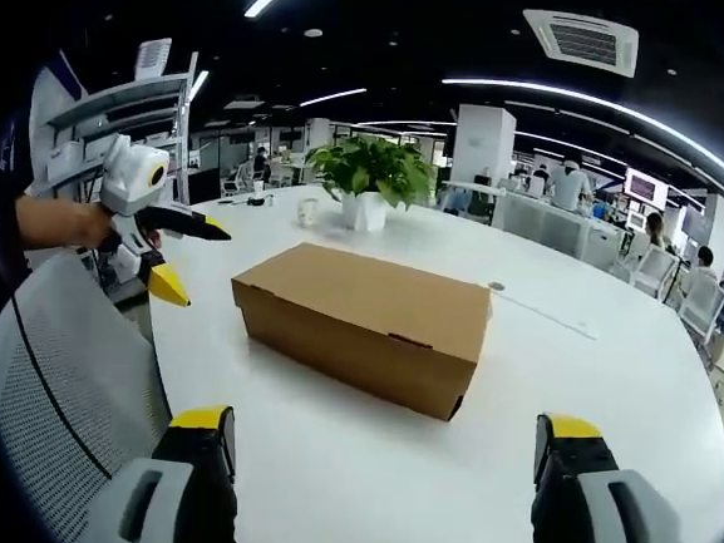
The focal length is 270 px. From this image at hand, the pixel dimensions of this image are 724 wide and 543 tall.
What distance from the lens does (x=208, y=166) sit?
5556 millimetres

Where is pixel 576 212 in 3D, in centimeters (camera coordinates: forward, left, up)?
(203.1, -218.7, 66.5)

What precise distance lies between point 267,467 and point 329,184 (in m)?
0.80

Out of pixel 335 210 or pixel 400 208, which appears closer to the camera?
pixel 335 210

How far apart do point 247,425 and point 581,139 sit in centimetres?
699.1

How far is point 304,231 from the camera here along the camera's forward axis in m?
0.80

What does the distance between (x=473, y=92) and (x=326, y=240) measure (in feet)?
17.22

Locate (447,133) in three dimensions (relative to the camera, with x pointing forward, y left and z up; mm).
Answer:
(5374, -1912, 3273)

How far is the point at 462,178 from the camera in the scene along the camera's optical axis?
5162mm

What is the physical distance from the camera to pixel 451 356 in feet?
0.66

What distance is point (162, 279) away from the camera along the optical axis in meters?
0.19

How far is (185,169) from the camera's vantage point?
161.8 cm

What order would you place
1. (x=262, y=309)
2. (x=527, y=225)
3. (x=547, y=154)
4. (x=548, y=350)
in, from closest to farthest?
(x=262, y=309) → (x=548, y=350) → (x=527, y=225) → (x=547, y=154)

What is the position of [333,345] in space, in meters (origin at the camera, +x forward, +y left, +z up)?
(0.263, 0.030, -0.075)

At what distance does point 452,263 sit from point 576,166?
2.48 m

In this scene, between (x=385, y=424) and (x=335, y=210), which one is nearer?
(x=385, y=424)

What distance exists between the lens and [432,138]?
219.96 inches

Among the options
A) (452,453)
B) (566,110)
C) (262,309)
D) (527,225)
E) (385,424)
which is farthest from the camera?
(566,110)

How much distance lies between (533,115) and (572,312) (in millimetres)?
5988

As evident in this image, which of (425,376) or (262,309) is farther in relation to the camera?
(262,309)

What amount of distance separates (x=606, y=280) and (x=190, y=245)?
1.38 m

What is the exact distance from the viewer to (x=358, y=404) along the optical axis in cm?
25.4

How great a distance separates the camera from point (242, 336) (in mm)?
344
